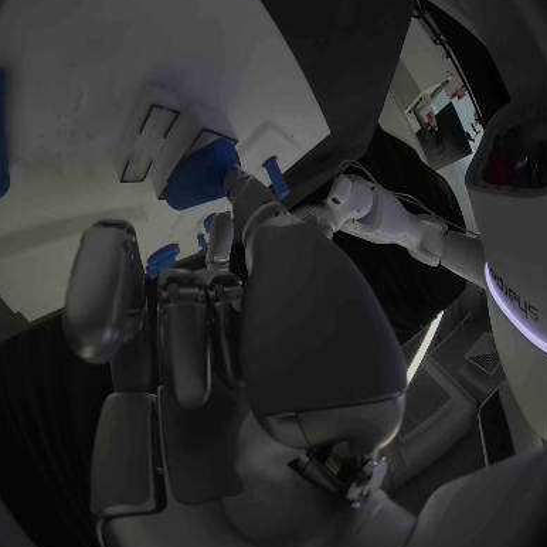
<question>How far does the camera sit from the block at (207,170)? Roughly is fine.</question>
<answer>4 inches</answer>
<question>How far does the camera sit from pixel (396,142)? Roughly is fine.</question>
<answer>42 inches</answer>
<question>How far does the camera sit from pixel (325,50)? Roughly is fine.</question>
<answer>4 inches</answer>
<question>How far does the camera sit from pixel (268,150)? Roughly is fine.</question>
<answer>8 inches</answer>
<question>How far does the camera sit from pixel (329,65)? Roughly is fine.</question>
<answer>5 inches</answer>
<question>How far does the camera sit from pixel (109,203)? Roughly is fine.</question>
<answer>4 inches</answer>
